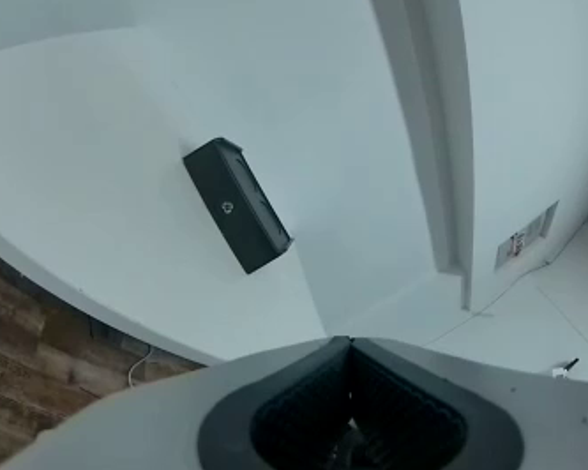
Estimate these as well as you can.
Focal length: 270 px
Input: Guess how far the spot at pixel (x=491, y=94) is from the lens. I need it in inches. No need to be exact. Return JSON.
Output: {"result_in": 23}
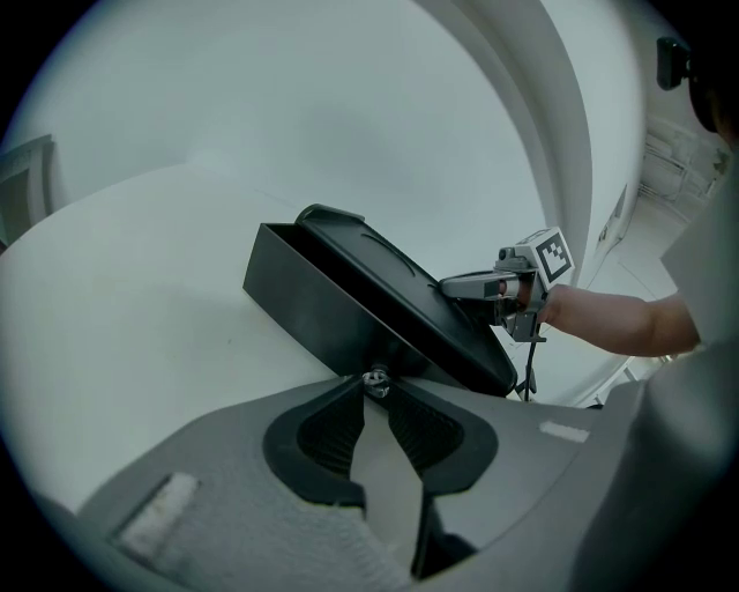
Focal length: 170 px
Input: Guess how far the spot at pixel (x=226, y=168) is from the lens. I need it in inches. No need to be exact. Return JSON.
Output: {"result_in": 9}
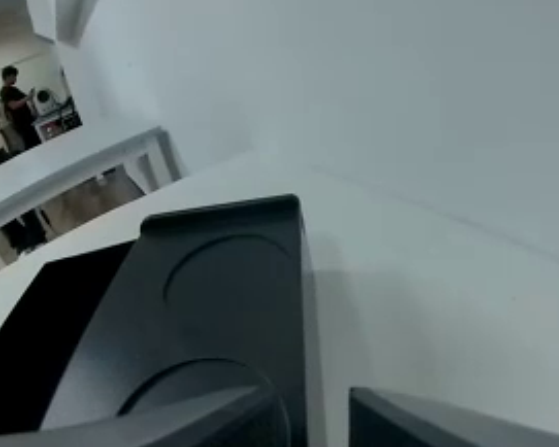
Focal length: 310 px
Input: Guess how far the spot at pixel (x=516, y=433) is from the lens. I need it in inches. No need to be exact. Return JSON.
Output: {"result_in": 2}
